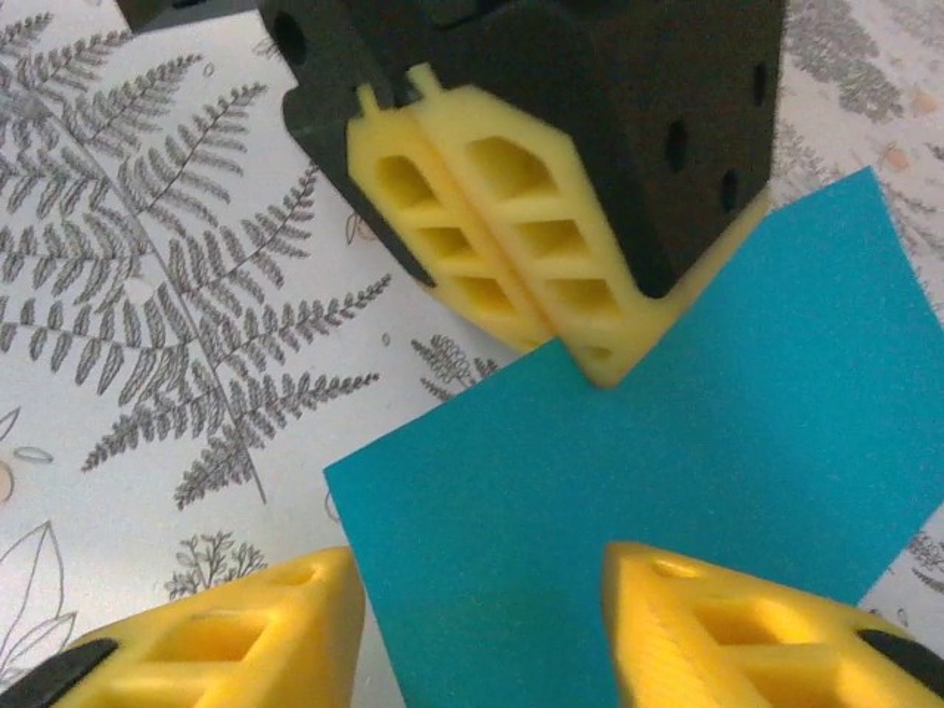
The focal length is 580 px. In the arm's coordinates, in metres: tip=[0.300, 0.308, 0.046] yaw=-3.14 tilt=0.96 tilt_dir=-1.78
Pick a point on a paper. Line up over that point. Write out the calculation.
Paper: at (769, 446)
Going straight down, the gripper lands at: (483, 573)
Gap right in the picture ~ 0.072 m
Gap up in the picture ~ 0.030 m
Picture right, in the arm's axes = (cos(yaw), sin(yaw)) = (cos(-3.14), sin(-3.14)) = (-1.000, -0.002)
Picture up, in the arm's axes = (-sin(yaw), cos(yaw)) = (0.002, -1.000)
Move = gap right * picture right + gap up * picture up = 0.072 * (-1.000, -0.002) + 0.030 * (0.002, -1.000) = (-0.072, -0.030) m
Goal = tip + move = (0.300, 0.308) + (-0.072, -0.030) = (0.228, 0.278) m
Length of the move = sqrt((-0.072)**2 + (-0.030)**2) = 0.078 m
Lined up before moving (within 0.02 m)? 0.078 >= 0.02, so no
